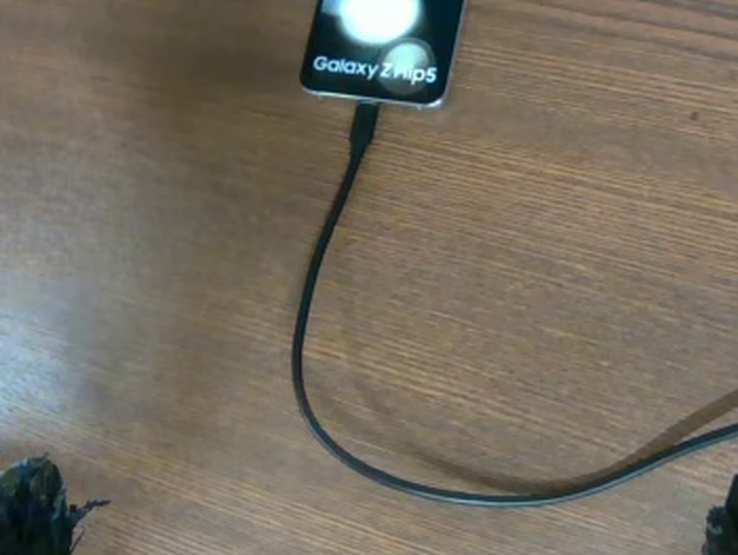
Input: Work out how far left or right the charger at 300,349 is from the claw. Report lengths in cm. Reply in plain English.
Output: Something like 4.5 cm left.
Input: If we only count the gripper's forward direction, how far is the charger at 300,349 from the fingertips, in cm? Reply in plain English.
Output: About 18.5 cm, forward only.
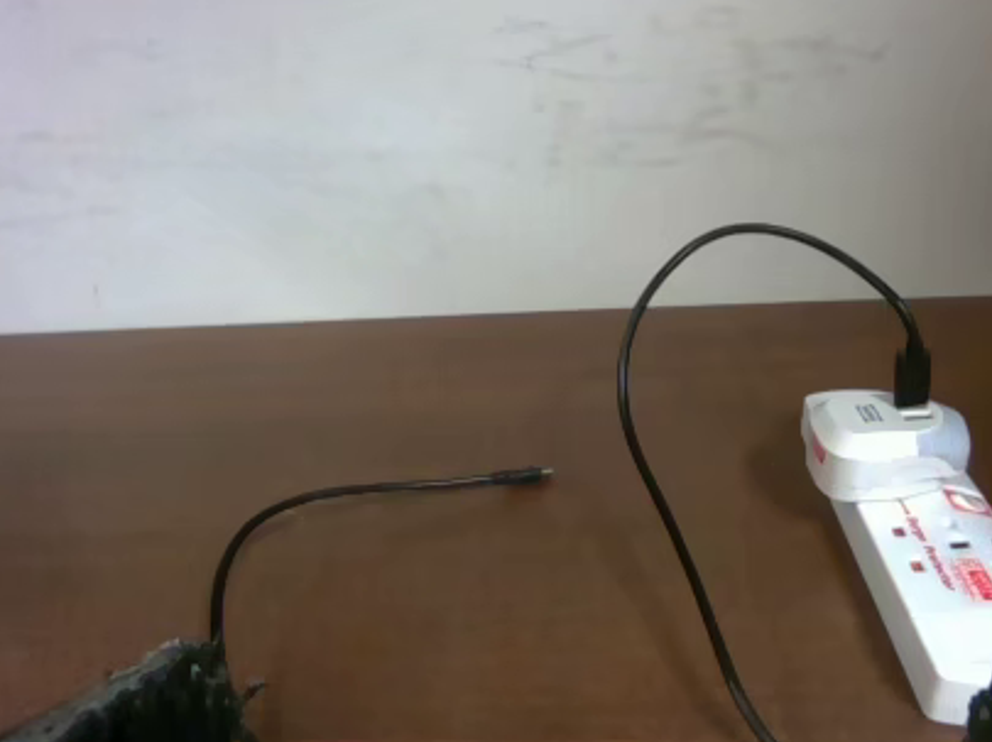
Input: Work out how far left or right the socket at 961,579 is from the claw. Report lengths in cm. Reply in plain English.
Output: Something like 13.9 cm right.
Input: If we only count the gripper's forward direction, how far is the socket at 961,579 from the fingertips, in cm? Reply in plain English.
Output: About 18.6 cm, forward only.
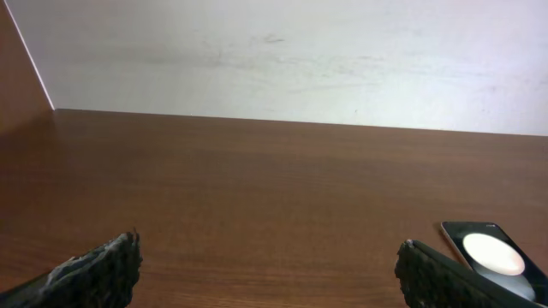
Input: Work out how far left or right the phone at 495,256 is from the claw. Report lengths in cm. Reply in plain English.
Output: Something like 24.3 cm right.
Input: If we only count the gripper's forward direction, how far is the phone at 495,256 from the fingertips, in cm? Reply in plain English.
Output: About 15.2 cm, forward only.
